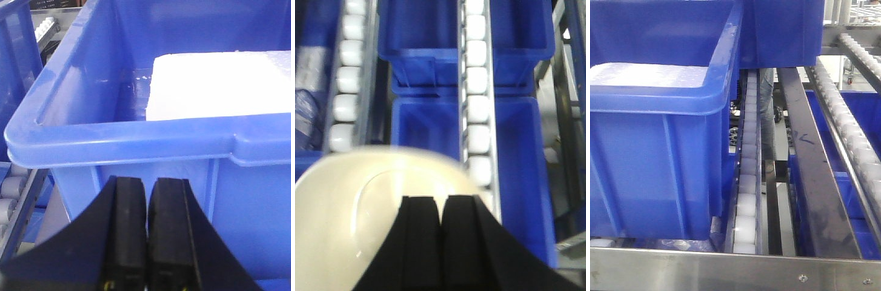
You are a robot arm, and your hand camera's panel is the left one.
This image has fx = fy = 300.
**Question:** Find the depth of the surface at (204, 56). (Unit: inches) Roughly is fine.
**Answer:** 18 in

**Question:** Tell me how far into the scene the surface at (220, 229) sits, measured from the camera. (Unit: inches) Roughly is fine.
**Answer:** 9 in

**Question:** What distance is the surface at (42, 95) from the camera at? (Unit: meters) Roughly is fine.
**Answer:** 0.18 m

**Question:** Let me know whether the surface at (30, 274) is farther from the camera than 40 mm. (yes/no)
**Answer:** Yes

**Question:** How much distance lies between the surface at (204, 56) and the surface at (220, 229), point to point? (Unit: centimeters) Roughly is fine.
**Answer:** 31 cm

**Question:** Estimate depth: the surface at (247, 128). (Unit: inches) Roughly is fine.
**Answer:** 6 in

